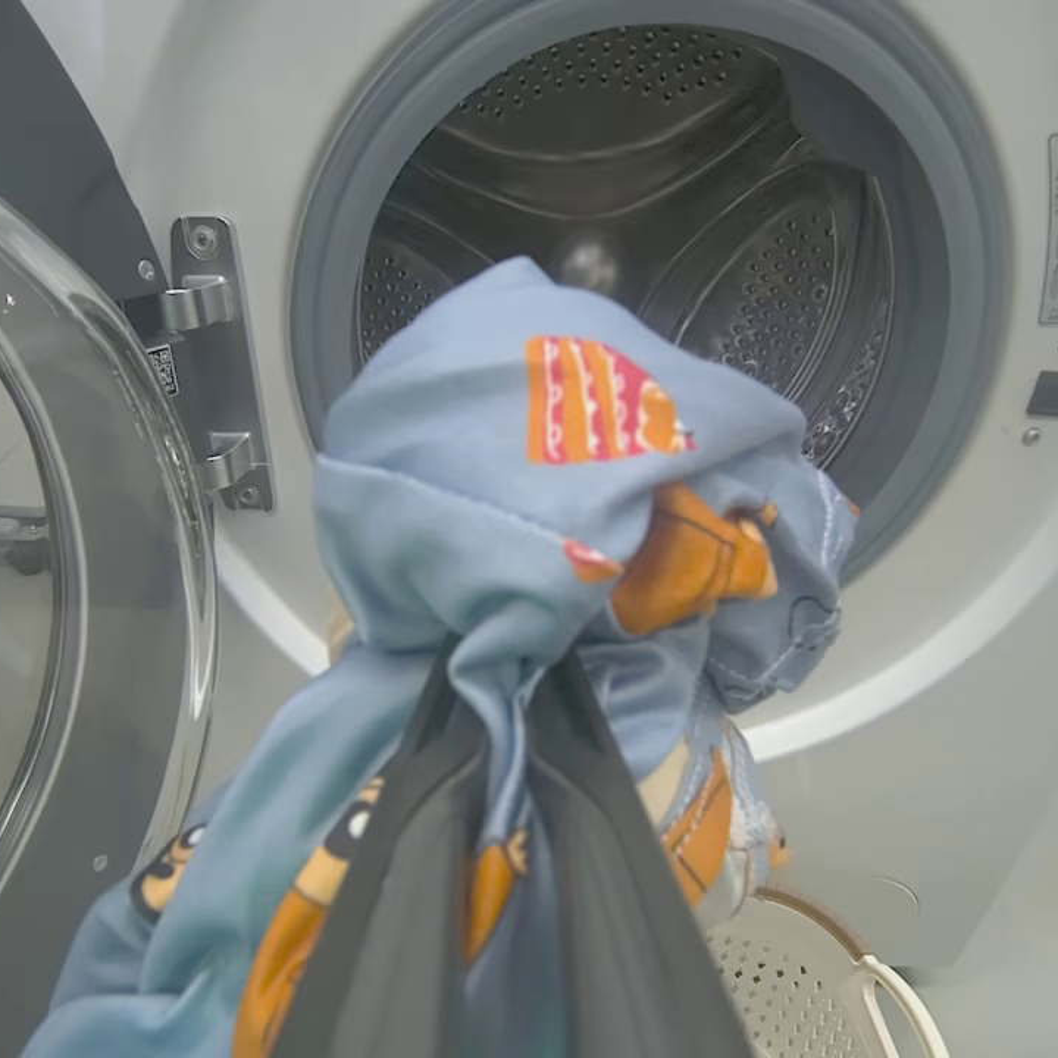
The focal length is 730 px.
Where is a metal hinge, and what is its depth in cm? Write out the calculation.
Location: (191, 318)
Endpoints: (171, 230), (217, 491)
Size in pixels = √((217 - 171)² + (491 - 230)²) = 265 px
True size ≈ 10.6 cm
Distance = focal length × true size / size in pixels = 730 × 10.6 / 265 = 29.2 cm
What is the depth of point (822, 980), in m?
0.385
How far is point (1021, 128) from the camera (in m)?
0.264
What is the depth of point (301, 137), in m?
0.265
